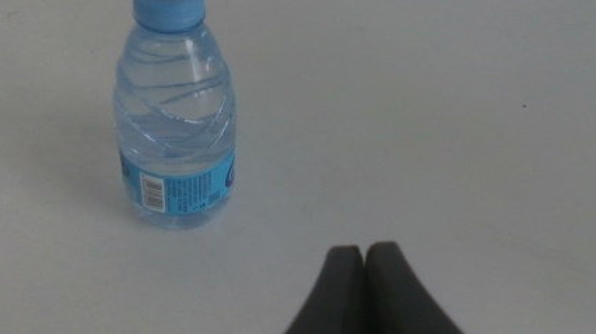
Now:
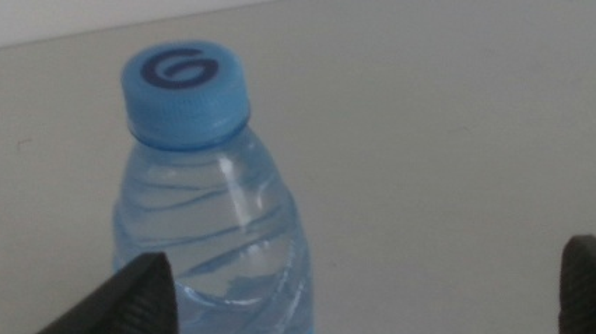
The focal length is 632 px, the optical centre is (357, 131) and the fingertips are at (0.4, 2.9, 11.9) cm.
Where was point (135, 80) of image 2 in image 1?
out of view
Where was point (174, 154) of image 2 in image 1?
[159, 34]
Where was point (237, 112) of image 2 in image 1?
[198, 14]
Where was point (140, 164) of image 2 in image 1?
[138, 37]
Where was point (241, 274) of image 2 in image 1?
[194, 107]
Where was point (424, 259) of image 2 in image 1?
[316, 114]
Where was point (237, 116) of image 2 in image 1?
[197, 17]
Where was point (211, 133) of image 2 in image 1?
[182, 25]
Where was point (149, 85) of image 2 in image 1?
out of view
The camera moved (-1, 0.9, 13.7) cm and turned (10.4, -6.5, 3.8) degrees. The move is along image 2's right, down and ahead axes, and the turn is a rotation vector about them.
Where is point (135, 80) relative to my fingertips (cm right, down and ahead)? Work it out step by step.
Match in image 1: out of view, so can't triangulate
Estimated depth ≈ 15.1 cm
Right of the camera = (x - centre x) · depth / focal length = (135 - 357) · 15.1 / 632 = -5.3 cm
Down from the camera = (y - centre y) · depth / focal length = (80 - 131) · 15.1 / 632 = -1.2 cm
From the fingertips = (right, down, depth) - fingertips = (-5.3, -1.2, 15.1) - (0.4, 2.9, 11.9) = (-5.7, -4.1, 3.2) cm
Between the fingers? no
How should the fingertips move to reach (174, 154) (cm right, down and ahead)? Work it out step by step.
Match in image 1: (159, 34)
Lens distortion: small
Without the rotation = (159, 34) rotated by (-10.4, 6.5, -3.8) degrees = (235, 161)
Disparity in x = 235 - 174 = 61 px
Pixels from centre = 235 - 357 = -122 px
Depth = (focal length · move right - pixels from centre · move ahead) / disparity = (632 · (-1) - (-122) · 13.7) / 61 = (-632 - (-1671.4)) / 61 = 1039.4 / 61 = 17.0 cm
Right of the camera = (x - centre x) · depth / focal length = (174 - 357) · 17.0 / 632 = -4.9 cm
Down from the camera = (y - centre y) · depth / focal length = (154 - 131) · 17.0 / 632 = 0.6 cm
From the fingertips = (right, down, depth) - fingertips = (-4.9, 0.6, 17.0) - (0.4, 2.9, 11.9) = (-5.3, -2.3, 5.1) cm
Between the fingers? no
